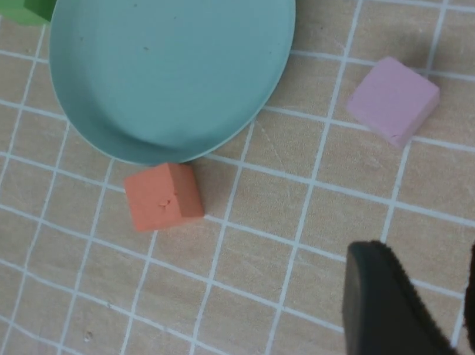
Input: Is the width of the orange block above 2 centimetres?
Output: Yes
